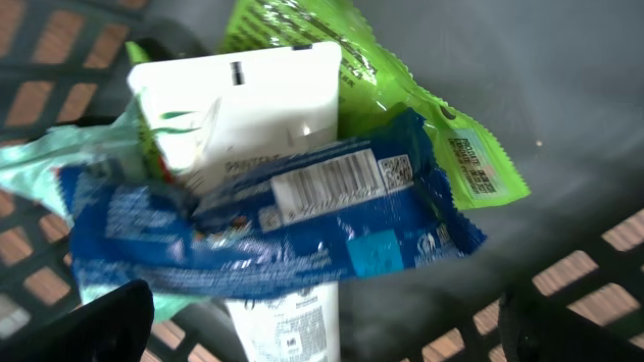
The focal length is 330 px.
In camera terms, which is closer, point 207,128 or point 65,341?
point 65,341

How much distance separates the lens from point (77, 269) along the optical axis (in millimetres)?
143

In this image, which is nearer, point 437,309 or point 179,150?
point 179,150

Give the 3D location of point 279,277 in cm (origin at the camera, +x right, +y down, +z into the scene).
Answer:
(-1.6, 3.5, 12.0)

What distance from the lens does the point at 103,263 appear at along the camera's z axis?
0.446 feet

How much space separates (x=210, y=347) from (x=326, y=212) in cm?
16.8

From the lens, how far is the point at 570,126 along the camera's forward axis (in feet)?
0.507

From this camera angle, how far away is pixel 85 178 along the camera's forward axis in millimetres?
156

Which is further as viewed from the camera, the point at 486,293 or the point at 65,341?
the point at 486,293

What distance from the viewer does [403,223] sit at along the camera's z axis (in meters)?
0.117

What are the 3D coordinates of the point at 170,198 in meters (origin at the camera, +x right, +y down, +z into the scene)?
(-0.061, 0.007, 0.134)

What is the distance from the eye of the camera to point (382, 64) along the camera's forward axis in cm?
13.3

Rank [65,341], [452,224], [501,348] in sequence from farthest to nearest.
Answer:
[501,348], [452,224], [65,341]

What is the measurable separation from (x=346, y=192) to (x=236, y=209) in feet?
0.136

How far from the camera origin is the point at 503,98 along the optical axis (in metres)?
0.157

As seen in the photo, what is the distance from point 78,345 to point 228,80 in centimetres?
9.4

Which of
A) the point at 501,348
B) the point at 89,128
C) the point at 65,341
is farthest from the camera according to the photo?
the point at 89,128

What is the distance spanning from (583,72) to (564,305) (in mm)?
103

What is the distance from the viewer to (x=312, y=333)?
0.165m

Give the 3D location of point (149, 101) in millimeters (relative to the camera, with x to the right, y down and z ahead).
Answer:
(-65, -30, 123)

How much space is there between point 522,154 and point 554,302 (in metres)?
0.070

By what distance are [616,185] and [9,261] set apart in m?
0.315

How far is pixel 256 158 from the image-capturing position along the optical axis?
13.5 centimetres
